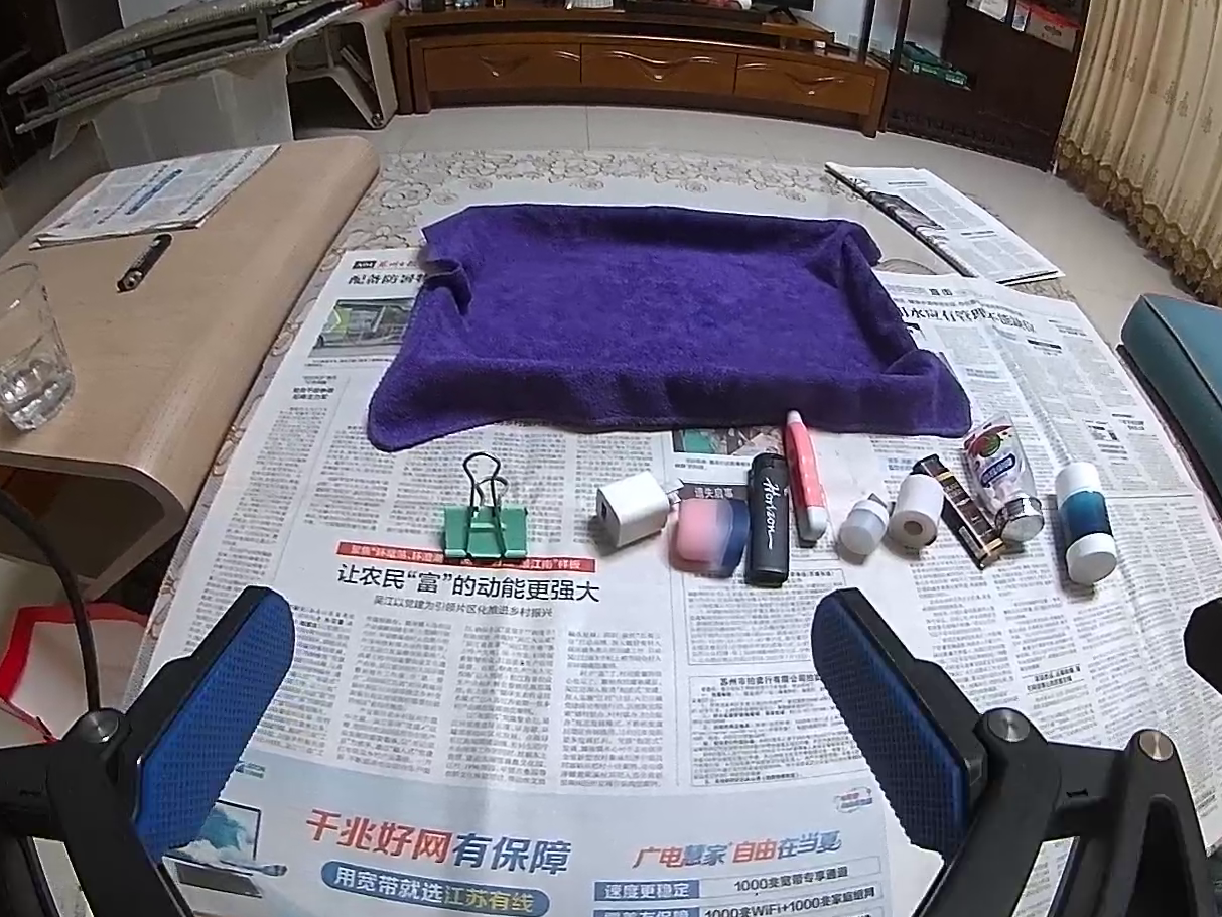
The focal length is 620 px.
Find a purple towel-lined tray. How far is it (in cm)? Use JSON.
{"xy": [665, 319], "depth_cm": 43.8}
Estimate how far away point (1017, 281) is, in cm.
51.1
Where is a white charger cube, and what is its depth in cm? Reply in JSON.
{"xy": [632, 512], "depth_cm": 29.7}
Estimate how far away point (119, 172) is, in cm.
61.6
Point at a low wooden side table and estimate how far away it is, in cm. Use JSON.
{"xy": [91, 361], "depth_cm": 35.4}
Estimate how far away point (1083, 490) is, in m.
0.284
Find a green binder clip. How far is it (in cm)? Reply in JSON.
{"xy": [486, 527], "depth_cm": 30.5}
